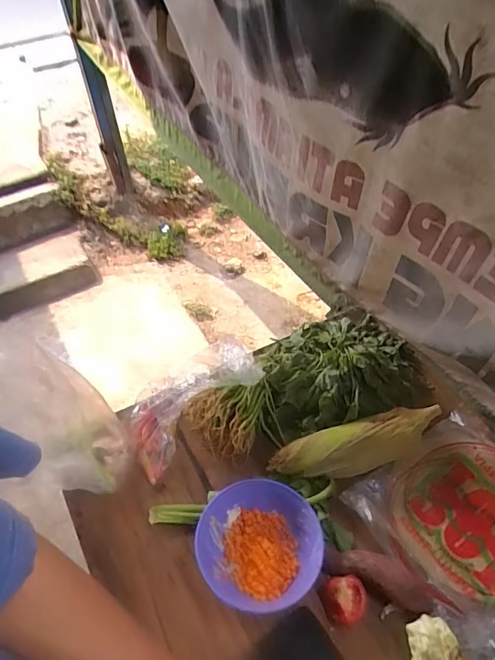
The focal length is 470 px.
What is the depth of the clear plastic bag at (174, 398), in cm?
68.2
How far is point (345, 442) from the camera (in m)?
0.630
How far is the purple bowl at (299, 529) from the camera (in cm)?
57.1
